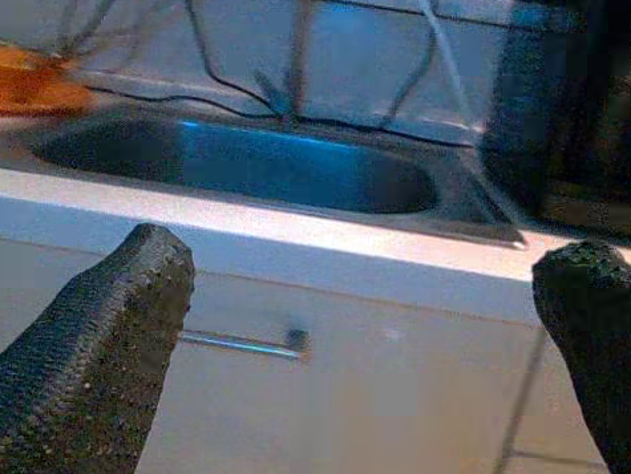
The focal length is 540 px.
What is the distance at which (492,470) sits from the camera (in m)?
0.46

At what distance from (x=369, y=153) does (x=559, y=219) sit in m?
0.33

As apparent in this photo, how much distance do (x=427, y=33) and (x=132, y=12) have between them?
0.47 metres

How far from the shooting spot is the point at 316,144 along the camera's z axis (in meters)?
0.78

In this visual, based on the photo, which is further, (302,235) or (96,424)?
(302,235)

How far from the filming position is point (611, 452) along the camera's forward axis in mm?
80

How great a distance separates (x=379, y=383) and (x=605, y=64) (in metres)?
0.35

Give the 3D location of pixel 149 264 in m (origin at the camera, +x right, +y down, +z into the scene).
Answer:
(-0.027, 0.005, 0.087)

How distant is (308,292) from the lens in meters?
0.41

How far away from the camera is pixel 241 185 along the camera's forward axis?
0.82 m

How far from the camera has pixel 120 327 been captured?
0.240 feet

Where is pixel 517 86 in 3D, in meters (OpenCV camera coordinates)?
(0.242, -0.179, 0.616)

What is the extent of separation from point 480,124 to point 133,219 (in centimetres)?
62.9

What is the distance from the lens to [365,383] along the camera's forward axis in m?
0.44

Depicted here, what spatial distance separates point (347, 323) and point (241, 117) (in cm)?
54.0

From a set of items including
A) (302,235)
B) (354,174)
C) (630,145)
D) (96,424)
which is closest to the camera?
(96,424)

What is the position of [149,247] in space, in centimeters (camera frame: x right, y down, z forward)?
(-2.8, 0.2, 9.1)

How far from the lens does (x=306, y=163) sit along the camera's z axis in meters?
0.80

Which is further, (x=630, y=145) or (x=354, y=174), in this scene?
(x=354, y=174)

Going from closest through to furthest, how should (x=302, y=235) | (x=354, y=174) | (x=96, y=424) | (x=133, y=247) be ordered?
(x=96, y=424)
(x=133, y=247)
(x=302, y=235)
(x=354, y=174)

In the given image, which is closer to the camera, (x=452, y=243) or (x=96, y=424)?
(x=96, y=424)

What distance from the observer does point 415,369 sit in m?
0.43

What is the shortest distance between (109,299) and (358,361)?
1.219 ft
